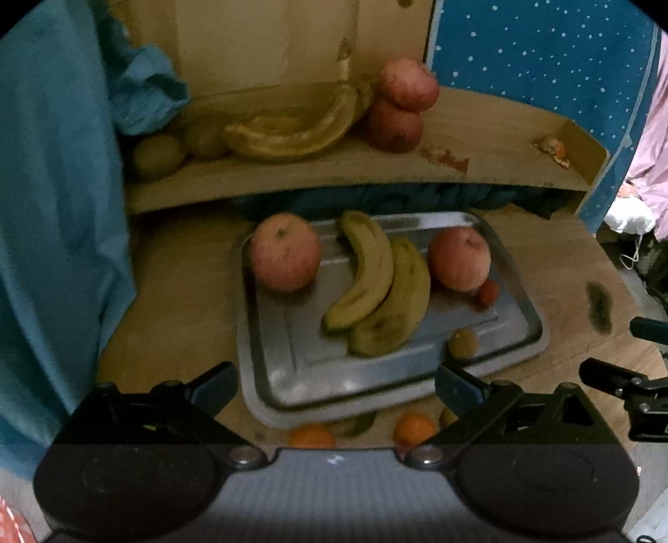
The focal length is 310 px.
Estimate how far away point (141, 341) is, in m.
0.254
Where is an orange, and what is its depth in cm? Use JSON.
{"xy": [309, 436], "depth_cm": 19.7}
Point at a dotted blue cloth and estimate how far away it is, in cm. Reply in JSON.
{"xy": [527, 61], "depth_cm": 29.6}
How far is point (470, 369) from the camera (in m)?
0.246
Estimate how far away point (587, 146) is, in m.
0.347
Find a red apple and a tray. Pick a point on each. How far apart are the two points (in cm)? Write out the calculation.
Red apple: pixel (284, 251), depth: about 25.2 cm
Tray: pixel (300, 374), depth: about 25.1 cm
Difference across the image: about 10.2 cm
Depth difference = 25.2 - 25.1 = 0.1 cm
Distance = sqrt(difference across the image^2 + depth difference^2) = sqrt(10.2^2 + 0.1^2) = 10.2 cm
